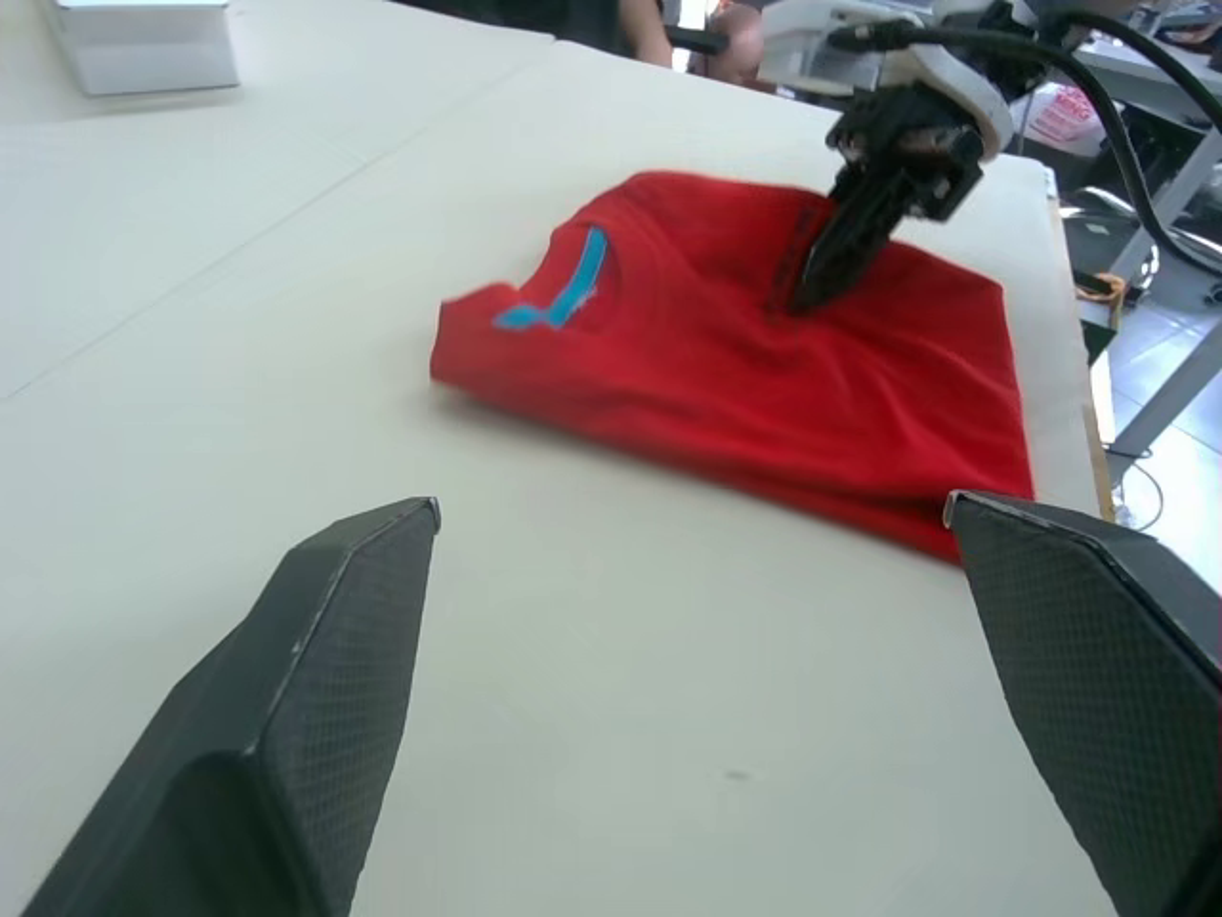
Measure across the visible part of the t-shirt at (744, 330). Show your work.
Actual size: about 21.4 cm
Edge pixels: (543, 262), (1022, 424)
Size in the image = sqrt((1022 - 543)^2 + (424 - 262)^2) = 506 px
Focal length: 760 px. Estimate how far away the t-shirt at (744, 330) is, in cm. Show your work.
Depth = focal length * actual size / size in the image = 760 * 21.4 / 506 = 32.1 cm
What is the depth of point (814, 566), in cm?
23.9
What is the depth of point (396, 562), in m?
0.083
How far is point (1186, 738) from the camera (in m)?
0.060
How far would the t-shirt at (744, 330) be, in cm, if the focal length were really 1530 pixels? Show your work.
Depth = focal length * actual size / size in the image = 1530 * 21.4 / 506 = 64.7 cm
